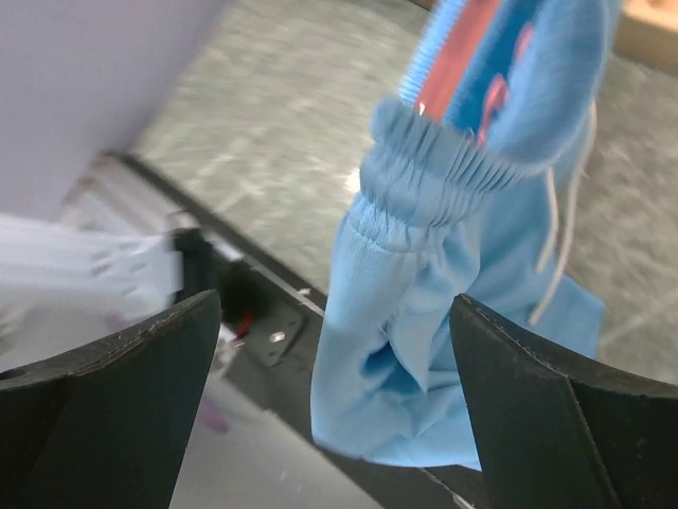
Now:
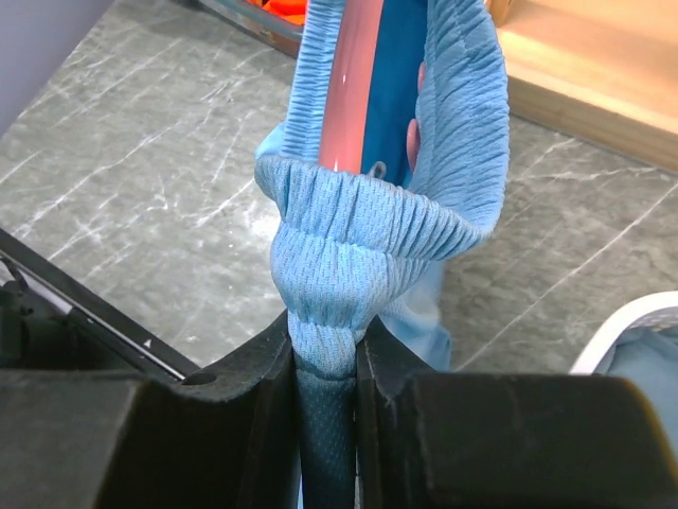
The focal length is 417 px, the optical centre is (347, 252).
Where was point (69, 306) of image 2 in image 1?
[238, 255]
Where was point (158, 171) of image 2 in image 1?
[311, 133]
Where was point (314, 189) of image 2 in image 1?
moved
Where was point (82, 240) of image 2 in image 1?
[245, 196]
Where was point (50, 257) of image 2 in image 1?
[217, 209]
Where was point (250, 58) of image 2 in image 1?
[403, 21]
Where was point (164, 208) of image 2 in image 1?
[318, 169]
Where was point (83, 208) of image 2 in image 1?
[244, 166]
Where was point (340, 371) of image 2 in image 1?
moved
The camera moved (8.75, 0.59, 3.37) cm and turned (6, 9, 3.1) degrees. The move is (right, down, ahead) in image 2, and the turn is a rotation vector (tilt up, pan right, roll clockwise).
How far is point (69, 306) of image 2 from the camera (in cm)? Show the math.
Match in image 1: (238, 255)
Lens distortion: small
Without the rotation = (238, 255) rotated by (-6, -9, -3.1) degrees = (165, 308)
Parallax in x = 165 - 69 = 96 px
Pixels from centre = 165 - 347 = -182 px
Depth = (focal length * move right - pixels from centre * move ahead) / parallax = (417 * 8.75 - (-182) * 3.37) / 96 = (3648.75 - (-613.34)) / 96 = 4262.09 / 96 = 44.4 cm
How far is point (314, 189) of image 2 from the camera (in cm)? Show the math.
Match in image 1: it moved, so can't triangulate
Estimated depth ~ 9.7 cm
